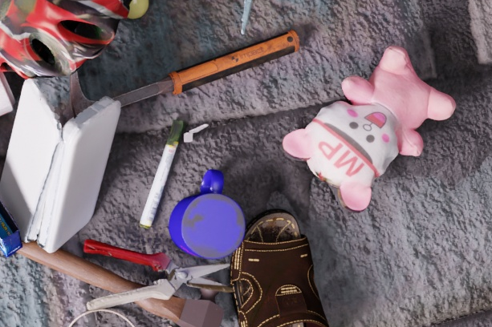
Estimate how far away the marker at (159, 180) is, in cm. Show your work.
Edges: (181, 119), (143, 228)
Physical size across the view ≈ 14.9 cm
Size in pixels = √((181 - 143)² + (228 - 119)²) = 115 px
Focal length ≈ 740 px
Depth = focal length × physical size / size in pixels = 740 × 14.9 / 115 = 95.9 cm
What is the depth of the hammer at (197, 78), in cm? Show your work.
Edges: (69, 93), (299, 50)
Physical size across the view ≈ 30.3 cm
Size in pixels = √((299 - 69)² + (93 - 50)²) = 234 px
Depth = focal length × physical size / size in pixels = 740 × 30.3 / 234 = 95.8 cm
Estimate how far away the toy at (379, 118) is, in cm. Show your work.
Edges: (406, 50), (298, 159)
Physical size across the view ≈ 20.1 cm
Size in pixels = √((406 - 298)² + (159 - 50)²) = 153 px
Depth = focal length × physical size / size in pixels = 740 × 20.1 / 153 = 97.2 cm
